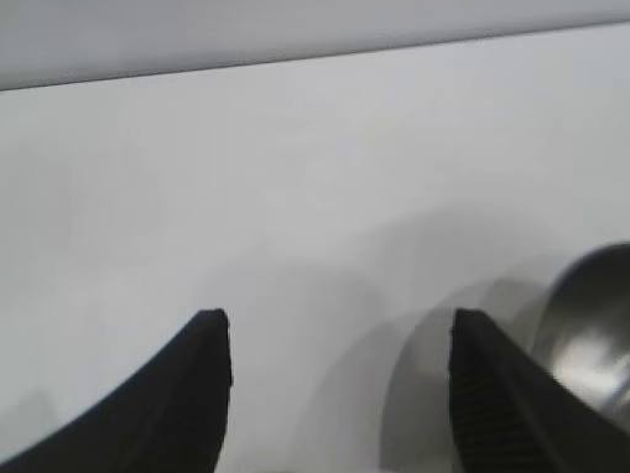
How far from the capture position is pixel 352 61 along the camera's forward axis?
16.48 inches

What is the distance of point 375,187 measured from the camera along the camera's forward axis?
38.2cm

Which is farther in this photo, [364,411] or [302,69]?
[302,69]

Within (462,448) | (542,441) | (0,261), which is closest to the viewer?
(542,441)

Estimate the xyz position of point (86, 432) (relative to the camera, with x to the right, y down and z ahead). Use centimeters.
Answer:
(-2.8, 2.4, 8.1)

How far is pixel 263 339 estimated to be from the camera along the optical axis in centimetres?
31.3

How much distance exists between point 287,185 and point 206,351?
0.256 meters

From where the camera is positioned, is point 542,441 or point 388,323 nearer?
point 542,441

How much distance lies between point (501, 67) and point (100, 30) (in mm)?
303

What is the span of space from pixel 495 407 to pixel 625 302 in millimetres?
264

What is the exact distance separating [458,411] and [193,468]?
4.8 centimetres

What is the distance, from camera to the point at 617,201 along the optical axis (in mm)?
458

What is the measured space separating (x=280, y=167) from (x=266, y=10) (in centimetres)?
8.6

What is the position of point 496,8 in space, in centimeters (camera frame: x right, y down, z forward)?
(13.3, -16.8, 45.9)

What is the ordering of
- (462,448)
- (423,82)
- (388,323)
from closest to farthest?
(462,448) → (388,323) → (423,82)

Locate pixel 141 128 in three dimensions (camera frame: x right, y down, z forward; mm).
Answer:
(-89, -56, 331)

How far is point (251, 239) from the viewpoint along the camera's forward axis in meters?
0.332

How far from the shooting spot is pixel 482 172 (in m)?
0.424

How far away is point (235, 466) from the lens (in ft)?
0.930

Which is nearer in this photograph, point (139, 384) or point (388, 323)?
point (139, 384)

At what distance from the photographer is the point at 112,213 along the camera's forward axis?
0.306m

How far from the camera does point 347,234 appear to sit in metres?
0.359

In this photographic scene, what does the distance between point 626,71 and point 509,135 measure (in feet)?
0.576
